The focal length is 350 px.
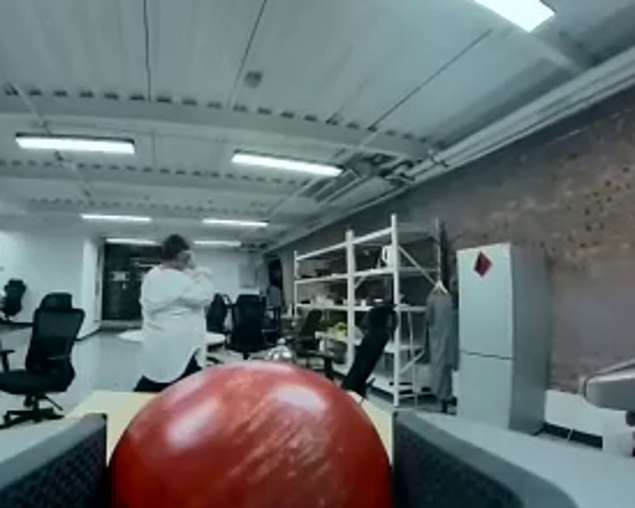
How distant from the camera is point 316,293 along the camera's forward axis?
206.26 inches

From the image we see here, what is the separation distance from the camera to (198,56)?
2.24 m

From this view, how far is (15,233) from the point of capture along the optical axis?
3993mm

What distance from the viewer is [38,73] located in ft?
6.60

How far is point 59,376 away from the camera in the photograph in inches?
80.83

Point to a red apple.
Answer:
(253, 506)

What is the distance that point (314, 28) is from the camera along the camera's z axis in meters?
2.09

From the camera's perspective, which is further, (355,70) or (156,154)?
(156,154)

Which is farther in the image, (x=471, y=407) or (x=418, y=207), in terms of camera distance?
(x=418, y=207)

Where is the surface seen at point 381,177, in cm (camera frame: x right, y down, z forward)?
(76.2, -89.6, 411.9)

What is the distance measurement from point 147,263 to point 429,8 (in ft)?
16.17

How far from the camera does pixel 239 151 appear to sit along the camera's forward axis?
126.90 inches

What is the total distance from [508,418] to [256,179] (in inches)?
157.56

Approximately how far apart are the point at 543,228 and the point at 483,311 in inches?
35.86

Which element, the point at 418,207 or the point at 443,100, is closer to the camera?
the point at 443,100

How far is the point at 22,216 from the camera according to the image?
405.9cm

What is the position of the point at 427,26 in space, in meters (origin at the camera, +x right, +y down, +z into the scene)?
(0.783, -1.495, 2.105)

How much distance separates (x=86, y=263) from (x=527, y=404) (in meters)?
5.58
